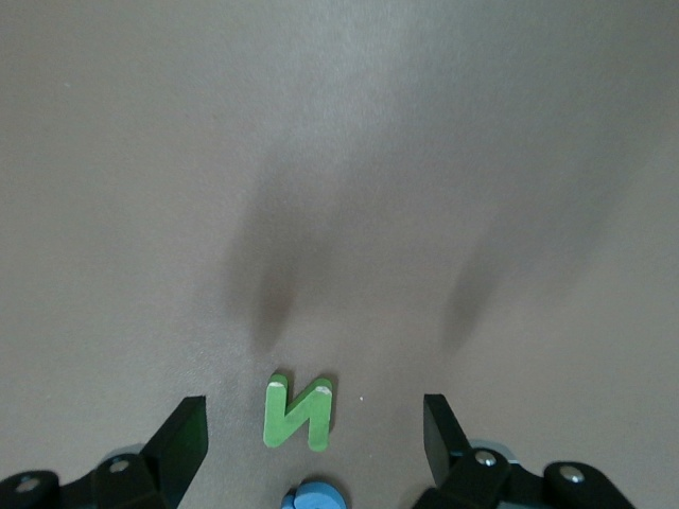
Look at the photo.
Q1. Say the depth of the surface at (423, 58). (Unit: cm)
A1. 17.0

Q2. The surface at (220, 141) is how far from the camera? (Unit: cm)
A2. 17.5

Q3. Estimate depth: the surface at (401, 18). (Unit: cm)
A3. 16.7

